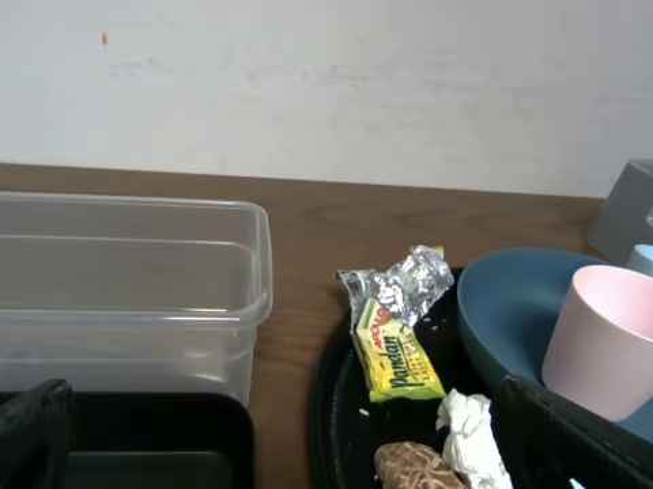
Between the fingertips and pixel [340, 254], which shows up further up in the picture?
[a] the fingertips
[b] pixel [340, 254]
b
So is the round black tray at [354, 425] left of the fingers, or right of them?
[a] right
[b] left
a
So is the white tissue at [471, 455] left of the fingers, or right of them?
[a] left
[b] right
b
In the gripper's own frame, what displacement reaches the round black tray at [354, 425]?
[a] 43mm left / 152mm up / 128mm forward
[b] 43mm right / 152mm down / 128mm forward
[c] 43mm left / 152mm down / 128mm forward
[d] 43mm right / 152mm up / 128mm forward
b
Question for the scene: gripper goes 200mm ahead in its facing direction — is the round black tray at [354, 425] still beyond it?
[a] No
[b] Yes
a
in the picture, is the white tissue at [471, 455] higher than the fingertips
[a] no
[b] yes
a
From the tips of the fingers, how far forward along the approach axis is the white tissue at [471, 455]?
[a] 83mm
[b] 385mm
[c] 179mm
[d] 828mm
a
